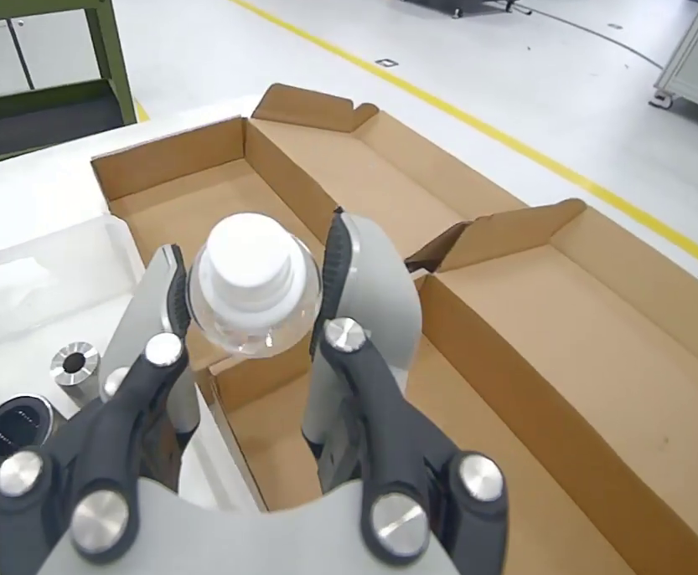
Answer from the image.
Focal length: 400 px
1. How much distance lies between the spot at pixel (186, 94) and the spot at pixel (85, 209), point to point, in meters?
about 1.69 m
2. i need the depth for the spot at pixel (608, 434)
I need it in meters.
about 0.30 m
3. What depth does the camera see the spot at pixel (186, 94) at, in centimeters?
about 183 cm
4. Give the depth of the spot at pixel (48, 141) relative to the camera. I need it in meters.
about 0.82 m
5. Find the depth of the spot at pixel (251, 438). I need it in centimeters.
about 32 cm
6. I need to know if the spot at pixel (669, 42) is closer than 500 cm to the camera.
yes
